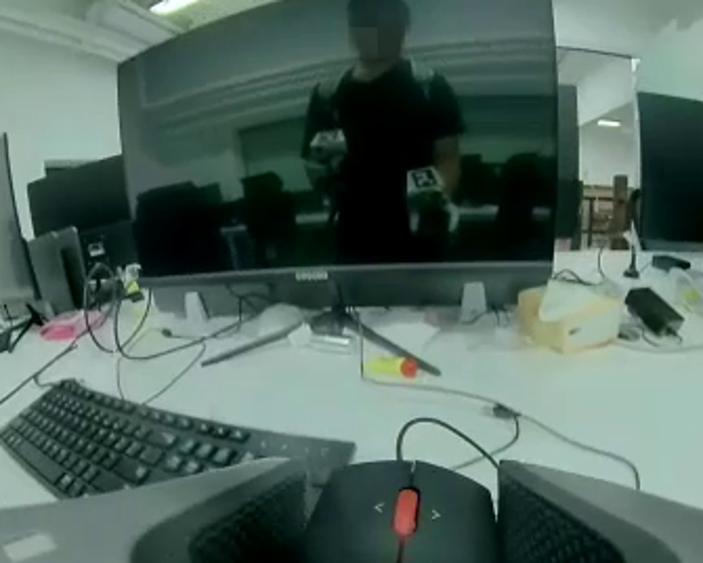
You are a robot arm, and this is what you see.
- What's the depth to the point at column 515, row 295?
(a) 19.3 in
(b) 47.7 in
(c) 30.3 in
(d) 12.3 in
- a
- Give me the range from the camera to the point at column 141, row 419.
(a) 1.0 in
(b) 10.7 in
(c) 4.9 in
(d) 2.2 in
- b
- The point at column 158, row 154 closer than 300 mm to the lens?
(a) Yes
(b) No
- b
